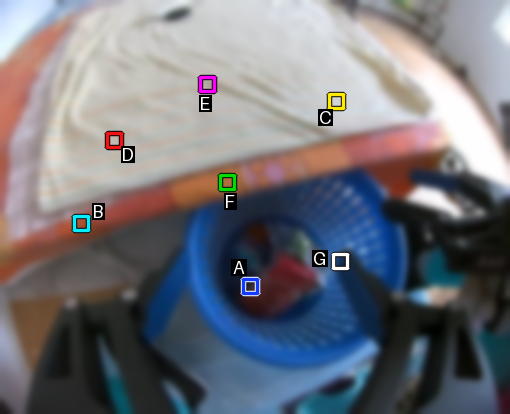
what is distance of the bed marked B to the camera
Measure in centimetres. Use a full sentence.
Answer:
Seen from the camera, the bed marked B lies at a depth of 13.6cm.
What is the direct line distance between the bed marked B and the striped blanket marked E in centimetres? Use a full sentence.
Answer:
The straight-line distance between the bed marked B and the striped blanket marked E is 17.0cm.
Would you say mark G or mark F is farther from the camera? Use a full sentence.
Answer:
Checking mark G against mark F, the farther from the camera turns out to be mark F.
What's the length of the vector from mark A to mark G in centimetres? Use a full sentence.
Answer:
The 3D distance between mark A and mark G comes to 27.5cm.
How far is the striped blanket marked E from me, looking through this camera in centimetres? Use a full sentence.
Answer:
The striped blanket marked E is at a depth of 18.6cm.
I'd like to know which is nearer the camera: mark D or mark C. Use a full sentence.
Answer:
Of mark D and mark C, the camera is closer to mark D.
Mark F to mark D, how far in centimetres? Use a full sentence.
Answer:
The distance of mark F from mark D is about 10.8cm.
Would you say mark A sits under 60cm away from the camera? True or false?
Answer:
True.
